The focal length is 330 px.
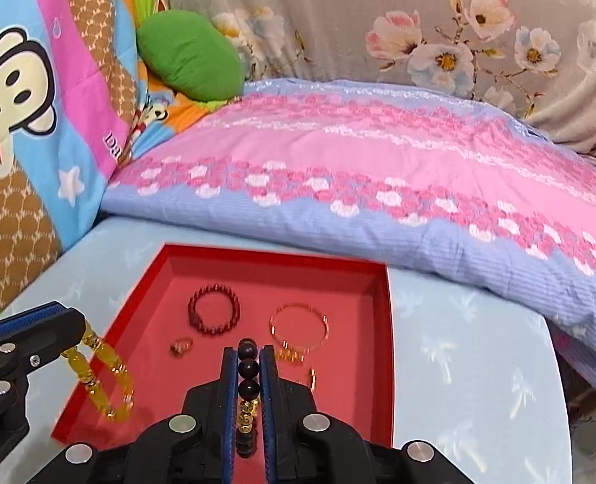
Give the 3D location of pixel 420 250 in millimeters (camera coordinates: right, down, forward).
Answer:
(143, 8, 371)

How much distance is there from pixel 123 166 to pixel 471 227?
583mm

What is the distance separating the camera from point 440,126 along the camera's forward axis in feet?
2.501

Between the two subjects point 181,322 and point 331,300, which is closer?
point 181,322

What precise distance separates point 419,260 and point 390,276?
0.039 m

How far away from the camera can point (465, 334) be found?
12.27 inches

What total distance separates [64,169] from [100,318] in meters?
0.248

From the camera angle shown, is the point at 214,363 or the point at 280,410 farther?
the point at 214,363

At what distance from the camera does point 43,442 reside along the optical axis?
0.195 meters

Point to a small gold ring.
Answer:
(181, 346)

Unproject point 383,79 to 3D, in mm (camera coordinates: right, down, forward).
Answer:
(294, -534, 991)

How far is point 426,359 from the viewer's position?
0.289 m

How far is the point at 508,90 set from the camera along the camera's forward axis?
85.2cm

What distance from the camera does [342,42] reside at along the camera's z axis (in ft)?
3.049

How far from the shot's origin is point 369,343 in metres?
0.305

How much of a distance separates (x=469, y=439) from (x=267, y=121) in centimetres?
70.4

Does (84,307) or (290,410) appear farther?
(84,307)

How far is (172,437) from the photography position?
60 mm
